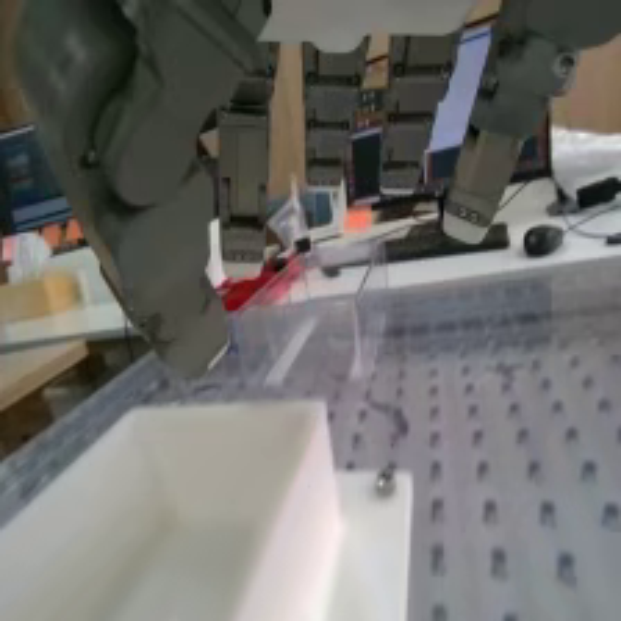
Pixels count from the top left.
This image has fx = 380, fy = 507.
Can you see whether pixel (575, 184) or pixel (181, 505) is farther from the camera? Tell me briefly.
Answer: Pixel (575, 184) is the farther one.
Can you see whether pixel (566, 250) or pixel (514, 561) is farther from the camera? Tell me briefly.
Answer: Pixel (566, 250) is the farther one.
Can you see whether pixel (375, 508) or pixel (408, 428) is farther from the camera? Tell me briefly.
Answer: Pixel (408, 428) is the farther one.
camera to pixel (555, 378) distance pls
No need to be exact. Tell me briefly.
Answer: Depth: 10 inches.
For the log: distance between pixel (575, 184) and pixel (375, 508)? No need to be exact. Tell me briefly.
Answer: Roughly 43 inches in a straight line.
